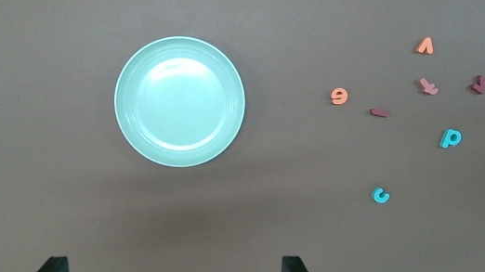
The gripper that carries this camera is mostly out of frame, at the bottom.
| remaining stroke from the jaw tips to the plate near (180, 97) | 0.406 m |
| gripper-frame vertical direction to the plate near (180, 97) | up |
